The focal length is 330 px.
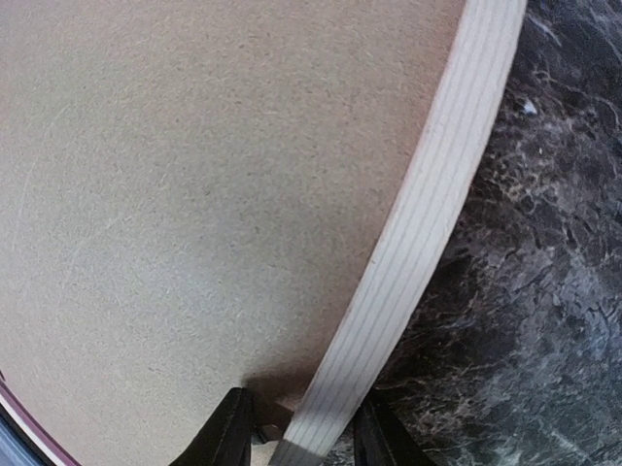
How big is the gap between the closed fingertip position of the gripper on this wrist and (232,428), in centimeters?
2.7

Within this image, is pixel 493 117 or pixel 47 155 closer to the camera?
pixel 493 117

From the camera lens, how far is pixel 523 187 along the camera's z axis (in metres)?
0.078

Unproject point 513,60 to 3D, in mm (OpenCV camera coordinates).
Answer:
(61, -50, 74)

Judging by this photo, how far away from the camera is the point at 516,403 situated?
0.084m

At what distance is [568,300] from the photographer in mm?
77

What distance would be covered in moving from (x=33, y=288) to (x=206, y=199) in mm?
106

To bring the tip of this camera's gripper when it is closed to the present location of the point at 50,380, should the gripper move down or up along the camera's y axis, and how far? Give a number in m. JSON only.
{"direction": "down", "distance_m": 0.022}

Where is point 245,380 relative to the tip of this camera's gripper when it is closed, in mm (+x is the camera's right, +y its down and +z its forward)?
(-18, -6, 3)

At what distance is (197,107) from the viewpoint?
0.289 ft

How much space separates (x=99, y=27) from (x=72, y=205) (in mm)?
69

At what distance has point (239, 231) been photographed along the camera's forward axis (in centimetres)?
8.9

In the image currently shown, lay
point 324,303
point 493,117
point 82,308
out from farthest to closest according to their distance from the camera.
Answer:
1. point 82,308
2. point 324,303
3. point 493,117

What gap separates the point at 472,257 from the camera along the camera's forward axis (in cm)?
8.4

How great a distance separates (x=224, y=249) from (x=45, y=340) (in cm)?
11.4

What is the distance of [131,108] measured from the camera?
3.65 inches

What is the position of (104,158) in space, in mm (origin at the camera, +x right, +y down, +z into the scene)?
(-67, -25, 97)

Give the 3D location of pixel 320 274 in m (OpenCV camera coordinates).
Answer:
(0.005, 0.011, 0.087)

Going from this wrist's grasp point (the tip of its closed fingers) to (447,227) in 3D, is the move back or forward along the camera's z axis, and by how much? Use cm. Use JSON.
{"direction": "back", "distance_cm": 2.0}

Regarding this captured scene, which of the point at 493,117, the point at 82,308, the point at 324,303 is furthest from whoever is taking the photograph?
the point at 82,308

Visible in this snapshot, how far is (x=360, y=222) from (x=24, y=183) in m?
0.141

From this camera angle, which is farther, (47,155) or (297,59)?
(47,155)

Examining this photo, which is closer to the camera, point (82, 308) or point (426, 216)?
point (426, 216)

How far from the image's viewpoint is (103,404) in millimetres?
114

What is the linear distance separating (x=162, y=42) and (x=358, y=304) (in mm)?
99

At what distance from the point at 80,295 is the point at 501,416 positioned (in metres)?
0.158

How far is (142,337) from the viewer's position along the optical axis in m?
0.102
